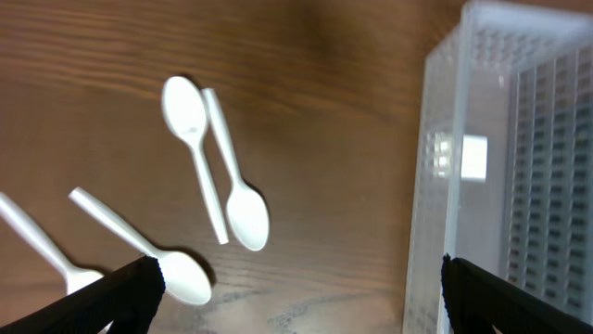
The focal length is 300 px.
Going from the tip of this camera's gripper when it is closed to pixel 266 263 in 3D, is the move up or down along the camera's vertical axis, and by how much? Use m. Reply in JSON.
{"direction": "down", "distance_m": 0.063}

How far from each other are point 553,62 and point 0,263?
543 mm

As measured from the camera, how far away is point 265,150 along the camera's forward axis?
0.309 meters

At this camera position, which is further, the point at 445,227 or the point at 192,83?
the point at 192,83

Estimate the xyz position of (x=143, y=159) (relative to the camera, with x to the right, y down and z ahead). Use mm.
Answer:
(-154, -8, 297)

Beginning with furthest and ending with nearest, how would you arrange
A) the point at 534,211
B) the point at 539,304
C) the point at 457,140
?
the point at 534,211 → the point at 457,140 → the point at 539,304

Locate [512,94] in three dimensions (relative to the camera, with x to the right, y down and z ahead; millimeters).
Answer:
(230, -79, 320)

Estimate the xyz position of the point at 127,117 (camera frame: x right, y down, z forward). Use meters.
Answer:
(-0.171, -0.050, 0.298)

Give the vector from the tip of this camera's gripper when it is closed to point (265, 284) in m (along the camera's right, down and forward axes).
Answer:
(-0.032, 0.084, 0.208)

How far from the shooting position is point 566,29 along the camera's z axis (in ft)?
0.827

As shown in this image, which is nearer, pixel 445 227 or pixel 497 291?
pixel 497 291

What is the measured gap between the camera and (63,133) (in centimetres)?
29.2

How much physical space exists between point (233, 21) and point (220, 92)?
0.250 ft

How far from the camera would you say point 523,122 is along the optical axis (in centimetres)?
30.2

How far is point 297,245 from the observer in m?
0.308

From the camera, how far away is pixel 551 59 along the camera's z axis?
0.887 feet

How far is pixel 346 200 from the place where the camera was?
315 millimetres

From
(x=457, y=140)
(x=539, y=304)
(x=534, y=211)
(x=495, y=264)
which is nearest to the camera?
(x=539, y=304)

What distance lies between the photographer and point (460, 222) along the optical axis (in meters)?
0.321

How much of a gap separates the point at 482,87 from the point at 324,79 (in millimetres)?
177

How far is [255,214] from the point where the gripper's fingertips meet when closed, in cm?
20.4

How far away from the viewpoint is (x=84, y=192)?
29.0cm

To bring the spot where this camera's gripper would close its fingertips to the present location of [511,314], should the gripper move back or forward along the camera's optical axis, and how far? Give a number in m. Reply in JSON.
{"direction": "back", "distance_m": 0.030}

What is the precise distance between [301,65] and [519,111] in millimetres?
231

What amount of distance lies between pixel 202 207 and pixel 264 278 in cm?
9.5

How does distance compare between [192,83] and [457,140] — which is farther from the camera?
[192,83]

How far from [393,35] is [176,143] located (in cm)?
25.8
